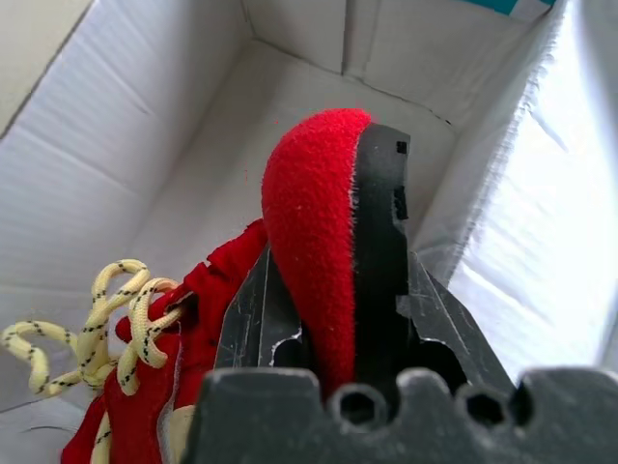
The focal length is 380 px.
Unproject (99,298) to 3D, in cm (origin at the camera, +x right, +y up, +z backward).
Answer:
(-6.5, -2.1, -11.8)

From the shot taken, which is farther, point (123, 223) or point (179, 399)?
point (123, 223)

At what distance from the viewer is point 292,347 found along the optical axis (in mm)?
61

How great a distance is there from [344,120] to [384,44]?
16.0 cm

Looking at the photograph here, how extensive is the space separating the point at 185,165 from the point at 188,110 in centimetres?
3.3

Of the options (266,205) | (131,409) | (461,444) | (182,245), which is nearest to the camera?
(461,444)

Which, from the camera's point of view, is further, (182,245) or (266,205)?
(182,245)

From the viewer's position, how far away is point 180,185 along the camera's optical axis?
231 mm

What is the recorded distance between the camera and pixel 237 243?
10.6cm

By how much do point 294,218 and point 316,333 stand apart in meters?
0.020

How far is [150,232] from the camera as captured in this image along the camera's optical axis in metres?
0.221

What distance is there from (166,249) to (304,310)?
0.569 ft

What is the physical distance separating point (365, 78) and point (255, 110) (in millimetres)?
72

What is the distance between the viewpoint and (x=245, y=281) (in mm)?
80

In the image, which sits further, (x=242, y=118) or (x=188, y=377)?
(x=242, y=118)

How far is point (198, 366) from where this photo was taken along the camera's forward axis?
97 millimetres

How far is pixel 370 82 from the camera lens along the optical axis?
23.9 centimetres

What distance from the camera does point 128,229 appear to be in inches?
8.86

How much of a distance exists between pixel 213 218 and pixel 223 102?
7.9 cm

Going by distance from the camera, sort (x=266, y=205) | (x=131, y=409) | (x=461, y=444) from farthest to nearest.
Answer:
(x=131, y=409) > (x=266, y=205) > (x=461, y=444)

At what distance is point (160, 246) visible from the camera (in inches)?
8.60

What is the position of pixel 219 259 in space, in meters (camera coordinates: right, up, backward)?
(-0.024, -0.008, -0.104)

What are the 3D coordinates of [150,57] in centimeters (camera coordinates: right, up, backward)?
(-7.9, 8.7, -19.0)
